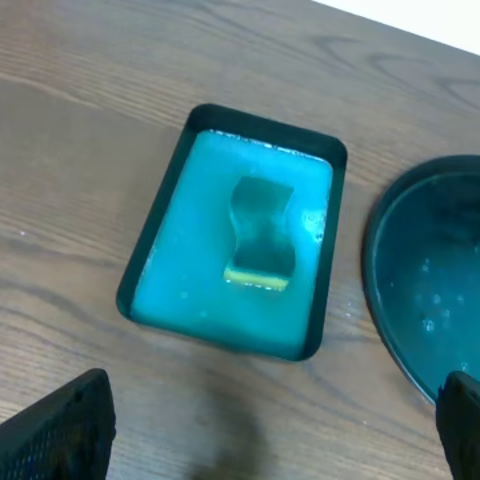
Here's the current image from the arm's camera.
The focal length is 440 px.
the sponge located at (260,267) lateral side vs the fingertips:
left
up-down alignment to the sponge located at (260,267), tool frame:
0.14 m down
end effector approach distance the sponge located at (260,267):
0.30 m
